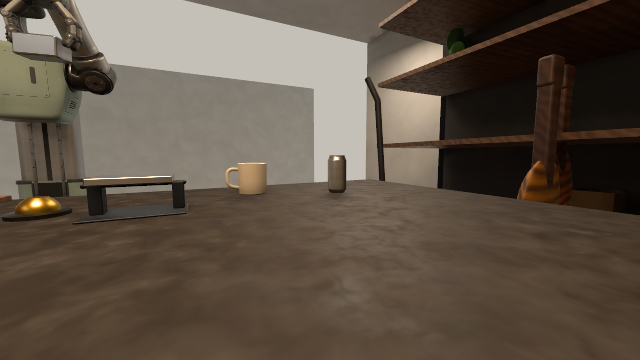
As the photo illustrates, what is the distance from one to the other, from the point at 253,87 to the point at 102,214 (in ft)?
19.964

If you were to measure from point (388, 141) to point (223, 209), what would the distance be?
3128 mm

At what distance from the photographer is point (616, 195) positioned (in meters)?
1.351

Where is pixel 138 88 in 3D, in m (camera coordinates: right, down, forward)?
(-3.632, -1.831, 5.044)

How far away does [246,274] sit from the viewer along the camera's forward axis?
25.6 cm

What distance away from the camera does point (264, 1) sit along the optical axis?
269.8 cm

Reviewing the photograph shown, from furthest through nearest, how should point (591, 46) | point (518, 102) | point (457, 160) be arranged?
point (457, 160), point (518, 102), point (591, 46)

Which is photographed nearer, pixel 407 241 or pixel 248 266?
pixel 248 266

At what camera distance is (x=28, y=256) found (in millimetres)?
305

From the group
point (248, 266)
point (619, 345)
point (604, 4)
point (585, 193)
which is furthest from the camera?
point (585, 193)

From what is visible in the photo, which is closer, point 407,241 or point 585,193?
point 407,241

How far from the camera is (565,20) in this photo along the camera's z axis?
3.483 ft

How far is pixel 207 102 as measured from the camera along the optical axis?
561.2cm

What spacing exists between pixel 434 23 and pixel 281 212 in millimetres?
2188

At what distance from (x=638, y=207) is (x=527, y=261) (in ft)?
6.144

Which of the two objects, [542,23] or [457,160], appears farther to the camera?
[457,160]

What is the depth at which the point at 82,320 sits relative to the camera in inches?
7.31

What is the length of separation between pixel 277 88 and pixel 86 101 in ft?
12.295

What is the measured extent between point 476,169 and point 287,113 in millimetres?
5058

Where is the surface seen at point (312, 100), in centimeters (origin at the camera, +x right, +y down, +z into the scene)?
(-20.0, -211.8, 671.6)

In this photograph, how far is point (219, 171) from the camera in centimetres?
584.6

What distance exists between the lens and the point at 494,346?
0.521ft

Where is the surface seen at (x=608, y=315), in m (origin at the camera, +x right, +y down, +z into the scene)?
(0.216, 0.101, 0.189)
